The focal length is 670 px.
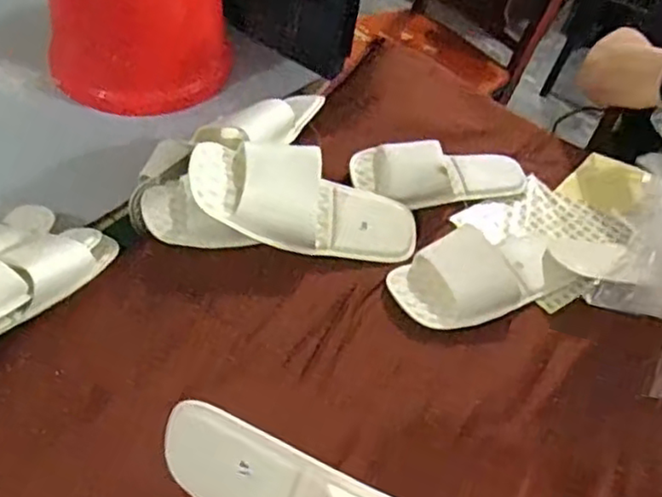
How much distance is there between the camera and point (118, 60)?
3.356ft

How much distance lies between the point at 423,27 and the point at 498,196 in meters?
1.030

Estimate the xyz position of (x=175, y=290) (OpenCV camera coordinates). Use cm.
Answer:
(-16.4, 4.4, 70.0)

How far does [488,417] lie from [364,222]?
0.856 ft

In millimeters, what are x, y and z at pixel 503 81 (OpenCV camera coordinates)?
(443, -428, 1741)

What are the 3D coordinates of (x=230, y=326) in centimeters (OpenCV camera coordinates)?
(-10.2, 7.9, 67.4)

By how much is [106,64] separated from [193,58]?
133mm

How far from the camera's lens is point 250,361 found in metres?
0.653

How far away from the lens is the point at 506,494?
2.025 ft

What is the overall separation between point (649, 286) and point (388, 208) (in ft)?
0.971

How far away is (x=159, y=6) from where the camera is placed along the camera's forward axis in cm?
97.4

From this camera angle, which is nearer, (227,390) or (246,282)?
(227,390)

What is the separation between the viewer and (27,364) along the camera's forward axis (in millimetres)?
620

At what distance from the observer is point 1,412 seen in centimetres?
58.6

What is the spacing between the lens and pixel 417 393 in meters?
0.670

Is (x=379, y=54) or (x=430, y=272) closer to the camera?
(x=430, y=272)

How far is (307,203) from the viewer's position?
29.12 inches

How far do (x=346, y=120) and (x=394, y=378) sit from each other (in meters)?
0.390

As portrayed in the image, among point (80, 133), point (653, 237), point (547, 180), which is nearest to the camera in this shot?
point (653, 237)

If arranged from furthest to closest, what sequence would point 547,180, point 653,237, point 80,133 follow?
point 80,133, point 547,180, point 653,237

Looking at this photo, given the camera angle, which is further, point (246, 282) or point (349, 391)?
point (246, 282)

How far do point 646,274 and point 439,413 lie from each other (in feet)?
0.792

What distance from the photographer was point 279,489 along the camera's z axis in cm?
37.6
